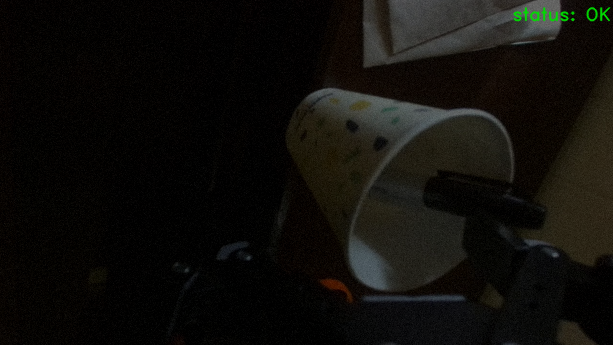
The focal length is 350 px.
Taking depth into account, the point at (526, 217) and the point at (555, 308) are 64 mm apart.
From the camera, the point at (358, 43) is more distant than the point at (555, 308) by 143 mm.
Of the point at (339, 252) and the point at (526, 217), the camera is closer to the point at (526, 217).
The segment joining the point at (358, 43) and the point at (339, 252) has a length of 163 mm.
